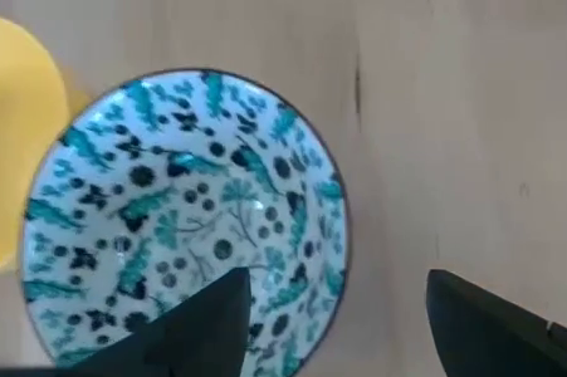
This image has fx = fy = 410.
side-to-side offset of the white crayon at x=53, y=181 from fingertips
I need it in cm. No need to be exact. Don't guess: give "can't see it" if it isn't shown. can't see it
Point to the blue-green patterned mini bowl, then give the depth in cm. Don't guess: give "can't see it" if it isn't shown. x=174, y=233, 16 centimetres
